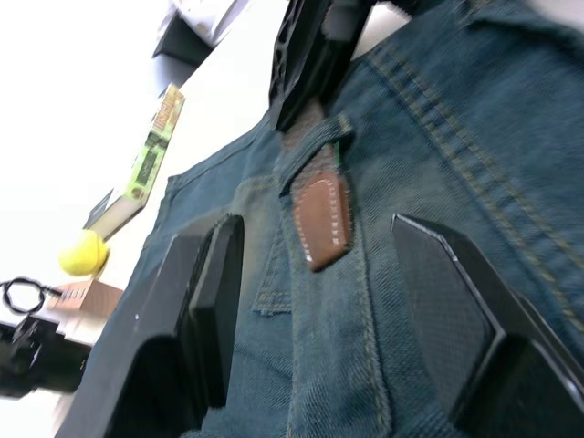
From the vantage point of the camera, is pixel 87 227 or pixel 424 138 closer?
pixel 424 138

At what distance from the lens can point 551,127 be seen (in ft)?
0.353

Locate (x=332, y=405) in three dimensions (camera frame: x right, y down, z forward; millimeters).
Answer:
(13, 60, 115)

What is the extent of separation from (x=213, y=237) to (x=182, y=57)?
0.820 meters

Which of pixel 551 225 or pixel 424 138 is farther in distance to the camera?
pixel 424 138

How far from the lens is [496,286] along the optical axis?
6.4 centimetres

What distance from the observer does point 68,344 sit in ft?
1.180

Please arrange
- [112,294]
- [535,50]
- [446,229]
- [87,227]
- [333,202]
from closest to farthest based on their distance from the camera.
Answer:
[446,229]
[535,50]
[333,202]
[112,294]
[87,227]

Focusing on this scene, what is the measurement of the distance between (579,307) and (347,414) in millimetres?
70

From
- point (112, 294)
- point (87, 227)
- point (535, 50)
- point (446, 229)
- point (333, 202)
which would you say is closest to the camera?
point (446, 229)

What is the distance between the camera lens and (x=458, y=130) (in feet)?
0.440

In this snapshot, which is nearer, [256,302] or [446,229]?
[446,229]

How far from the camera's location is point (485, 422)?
0.063 meters

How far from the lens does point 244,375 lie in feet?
0.535

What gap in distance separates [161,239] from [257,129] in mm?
136

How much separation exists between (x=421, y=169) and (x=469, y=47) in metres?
0.053

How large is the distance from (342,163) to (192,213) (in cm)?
16.8

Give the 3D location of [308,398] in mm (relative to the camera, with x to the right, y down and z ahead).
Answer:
(6, 62, 123)

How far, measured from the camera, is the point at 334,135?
0.592 ft

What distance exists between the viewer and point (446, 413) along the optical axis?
2.70 inches

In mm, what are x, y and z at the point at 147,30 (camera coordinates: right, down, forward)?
(-343, -451, 851)

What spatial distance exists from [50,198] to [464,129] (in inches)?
24.57

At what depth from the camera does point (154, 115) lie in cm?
57.8
